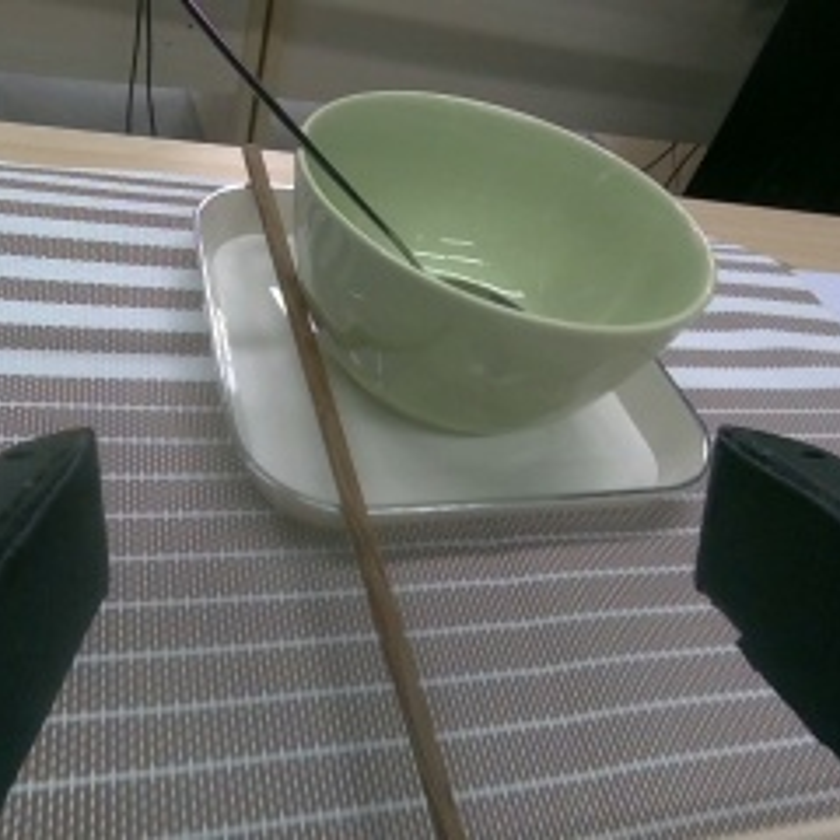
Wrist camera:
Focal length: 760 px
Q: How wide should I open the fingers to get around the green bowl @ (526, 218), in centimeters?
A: about 10.6 cm
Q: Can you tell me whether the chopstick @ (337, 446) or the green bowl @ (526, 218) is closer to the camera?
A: the chopstick
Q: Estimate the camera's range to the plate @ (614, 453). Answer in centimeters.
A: about 24.4 cm
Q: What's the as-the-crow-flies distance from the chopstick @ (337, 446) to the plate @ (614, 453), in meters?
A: about 0.099 m
